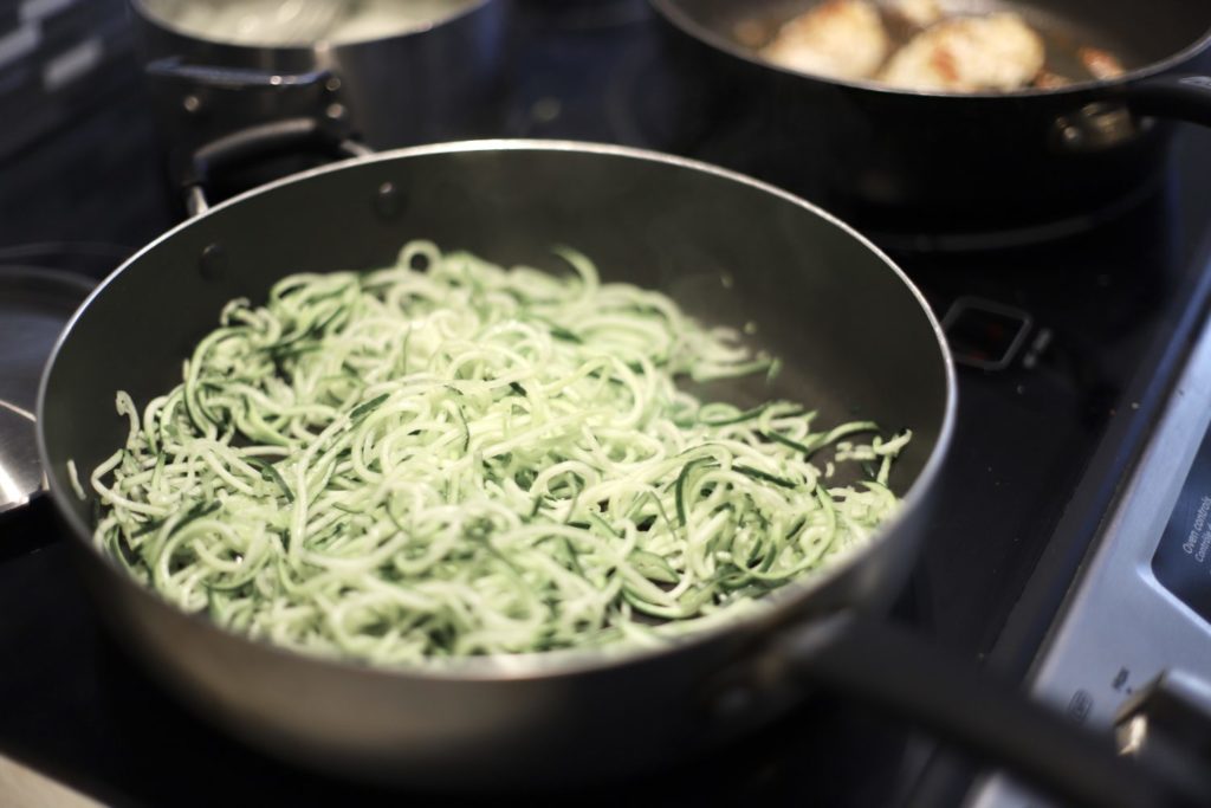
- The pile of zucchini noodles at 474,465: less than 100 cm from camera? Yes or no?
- yes
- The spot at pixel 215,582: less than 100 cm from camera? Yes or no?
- yes
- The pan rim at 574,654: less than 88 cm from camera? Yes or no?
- yes
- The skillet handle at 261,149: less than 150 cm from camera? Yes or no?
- yes
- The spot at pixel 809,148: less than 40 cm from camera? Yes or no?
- no
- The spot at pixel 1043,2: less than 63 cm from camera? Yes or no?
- no
